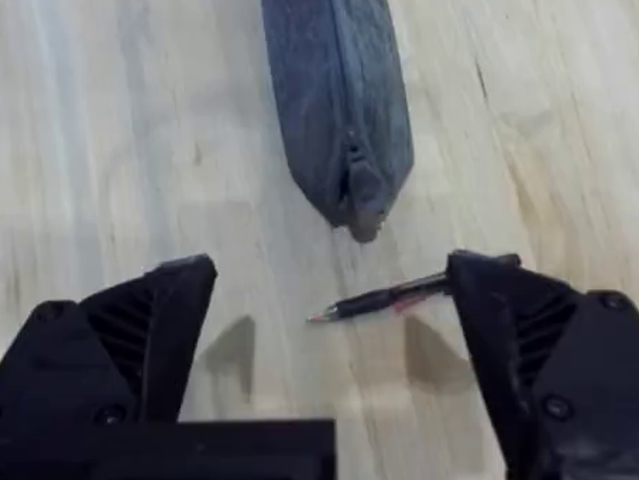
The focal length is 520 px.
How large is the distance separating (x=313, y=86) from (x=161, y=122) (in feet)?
0.40

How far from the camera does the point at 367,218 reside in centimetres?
33.3

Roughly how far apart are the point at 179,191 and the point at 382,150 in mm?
143

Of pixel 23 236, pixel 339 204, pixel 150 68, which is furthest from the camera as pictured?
pixel 150 68

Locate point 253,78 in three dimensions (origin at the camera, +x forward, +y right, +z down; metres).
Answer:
(0.365, -0.047, -0.115)

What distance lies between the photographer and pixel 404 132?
0.33m

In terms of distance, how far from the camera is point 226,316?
13.12 inches

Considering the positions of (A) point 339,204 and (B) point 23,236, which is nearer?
(A) point 339,204

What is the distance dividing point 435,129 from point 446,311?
0.422 feet

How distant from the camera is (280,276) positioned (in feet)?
1.11

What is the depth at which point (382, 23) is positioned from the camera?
0.32 m

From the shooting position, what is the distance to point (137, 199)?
1.131ft

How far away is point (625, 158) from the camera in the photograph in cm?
36.9

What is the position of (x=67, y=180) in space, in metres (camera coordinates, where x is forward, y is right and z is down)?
(0.345, -0.168, -0.040)

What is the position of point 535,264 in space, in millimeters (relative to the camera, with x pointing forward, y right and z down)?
(350, 147, 17)

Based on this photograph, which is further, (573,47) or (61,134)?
(573,47)

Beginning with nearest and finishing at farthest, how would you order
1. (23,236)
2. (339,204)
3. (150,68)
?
(339,204)
(23,236)
(150,68)

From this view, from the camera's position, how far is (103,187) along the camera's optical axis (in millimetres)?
345

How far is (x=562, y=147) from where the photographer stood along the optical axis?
0.37m

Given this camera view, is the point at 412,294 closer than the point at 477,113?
Yes

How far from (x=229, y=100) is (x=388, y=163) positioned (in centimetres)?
13.4

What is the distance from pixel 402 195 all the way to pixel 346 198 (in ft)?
0.21

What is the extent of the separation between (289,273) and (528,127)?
20.1 cm
